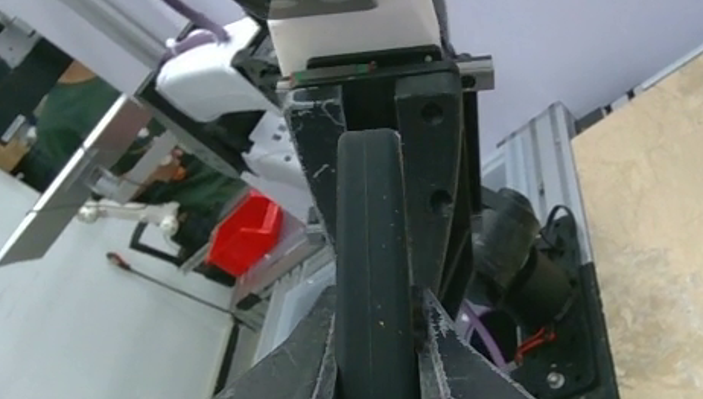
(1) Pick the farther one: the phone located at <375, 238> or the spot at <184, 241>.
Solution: Farther: the spot at <184, 241>
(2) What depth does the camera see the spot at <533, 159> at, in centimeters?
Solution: That's 78.1 centimeters.
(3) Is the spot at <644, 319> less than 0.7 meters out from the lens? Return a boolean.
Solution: True
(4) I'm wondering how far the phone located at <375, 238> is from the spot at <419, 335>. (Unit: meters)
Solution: approx 0.018 meters
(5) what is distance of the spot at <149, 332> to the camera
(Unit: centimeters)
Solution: Looks like 295.8 centimeters.
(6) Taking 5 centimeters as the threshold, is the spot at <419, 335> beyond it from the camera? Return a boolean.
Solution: True
